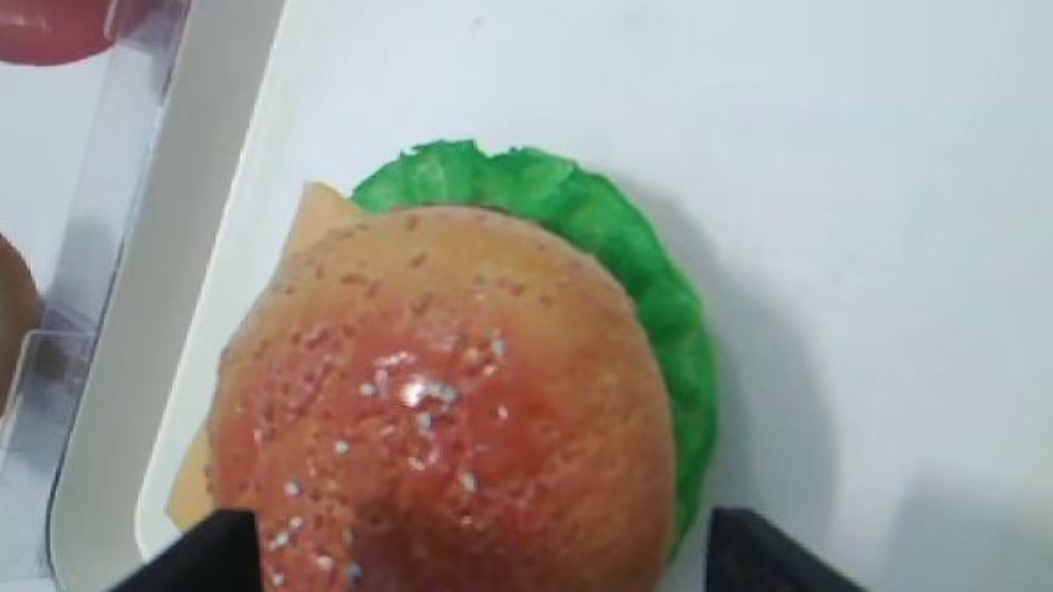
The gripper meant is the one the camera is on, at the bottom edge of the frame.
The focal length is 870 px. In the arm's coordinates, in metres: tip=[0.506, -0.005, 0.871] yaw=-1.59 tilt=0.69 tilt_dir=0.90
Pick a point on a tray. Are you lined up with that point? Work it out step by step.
Tray: pixel (827, 146)
Going straight down, the gripper lands at: (505, 559)
Error right in the image: about 0.029 m
Error up in the image: about 0.077 m
Image right, in the arm's axes = (cos(yaw), sin(yaw)) = (cos(-1.59), sin(-1.59)) = (-0.019, -1.000)
Image up, in the arm's axes = (-sin(yaw), cos(yaw)) = (1.000, -0.019)
Move = error right * image right + error up * image up = 0.029 * (-0.019, -1.000) + 0.077 * (1.000, -0.019) = (0.076, -0.030) m
Goal = tip + move = (0.506, -0.005) + (0.076, -0.030) = (0.582, -0.035) m
Length of the move = sqrt(0.076^2 + (-0.030)^2) = 0.082 m
Lined up (within 0.02 m)? 0.082 >= 0.02, so no
